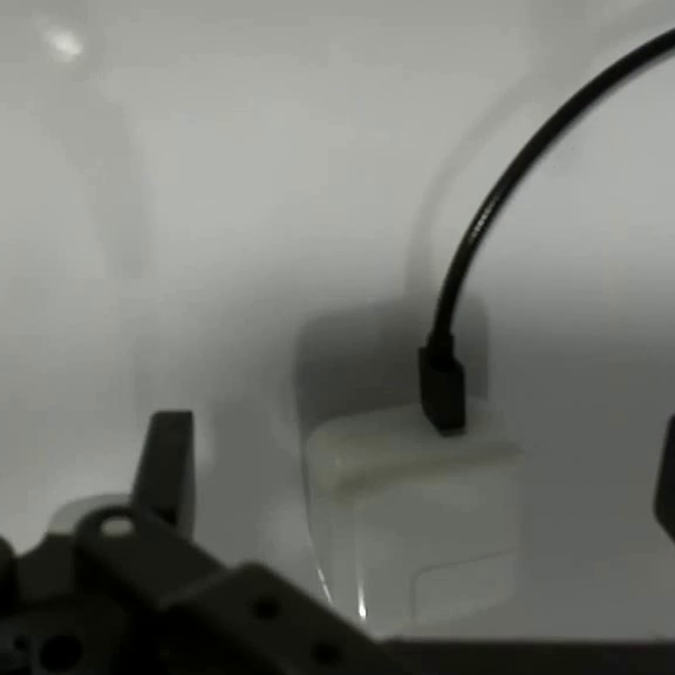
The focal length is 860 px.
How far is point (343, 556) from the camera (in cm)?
18.4
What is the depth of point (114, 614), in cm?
10.9
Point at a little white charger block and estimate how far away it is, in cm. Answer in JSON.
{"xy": [415, 489], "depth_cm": 17.9}
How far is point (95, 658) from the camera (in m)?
0.116
